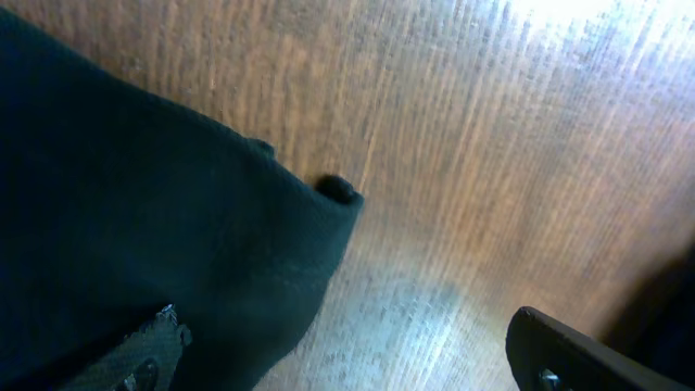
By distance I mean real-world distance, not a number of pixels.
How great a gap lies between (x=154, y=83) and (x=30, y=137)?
0.028 meters

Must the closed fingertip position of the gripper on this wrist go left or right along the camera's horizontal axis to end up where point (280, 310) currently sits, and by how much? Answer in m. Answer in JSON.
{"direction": "left", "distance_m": 0.018}

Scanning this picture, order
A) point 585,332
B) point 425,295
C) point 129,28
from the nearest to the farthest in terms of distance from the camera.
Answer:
1. point 129,28
2. point 425,295
3. point 585,332

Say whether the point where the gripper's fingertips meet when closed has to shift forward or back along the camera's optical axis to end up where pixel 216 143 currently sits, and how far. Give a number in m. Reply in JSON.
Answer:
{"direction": "back", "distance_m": 0.017}

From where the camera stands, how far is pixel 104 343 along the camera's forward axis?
2.70 inches

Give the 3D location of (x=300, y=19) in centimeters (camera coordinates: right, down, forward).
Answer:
(-0.9, -3.6, 7.1)

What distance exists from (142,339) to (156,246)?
0.071 ft

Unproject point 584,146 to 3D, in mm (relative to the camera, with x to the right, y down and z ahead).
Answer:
(64, -13, 93)

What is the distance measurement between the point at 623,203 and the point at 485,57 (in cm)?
6.7

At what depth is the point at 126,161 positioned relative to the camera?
3.03 inches

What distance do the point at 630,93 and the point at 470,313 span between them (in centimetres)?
7.7

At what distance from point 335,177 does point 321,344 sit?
5.9 cm

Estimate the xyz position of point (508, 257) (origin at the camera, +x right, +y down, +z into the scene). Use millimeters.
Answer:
(50, 19, 107)

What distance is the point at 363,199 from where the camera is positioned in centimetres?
9.1

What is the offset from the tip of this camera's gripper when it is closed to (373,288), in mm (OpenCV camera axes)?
(9, -7, 11)

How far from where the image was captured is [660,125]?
3.69 inches

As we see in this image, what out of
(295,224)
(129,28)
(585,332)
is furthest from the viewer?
(585,332)

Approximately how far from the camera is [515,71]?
0.082 m

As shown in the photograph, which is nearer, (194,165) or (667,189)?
(194,165)

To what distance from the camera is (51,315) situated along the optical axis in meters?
0.090

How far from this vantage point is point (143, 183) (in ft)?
0.261

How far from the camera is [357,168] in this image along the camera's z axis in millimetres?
88

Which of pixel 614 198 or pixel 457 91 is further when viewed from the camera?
pixel 614 198

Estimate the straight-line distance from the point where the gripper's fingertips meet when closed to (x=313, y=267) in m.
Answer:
0.017

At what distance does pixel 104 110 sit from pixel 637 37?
120 mm

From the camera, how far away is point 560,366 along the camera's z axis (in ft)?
0.241
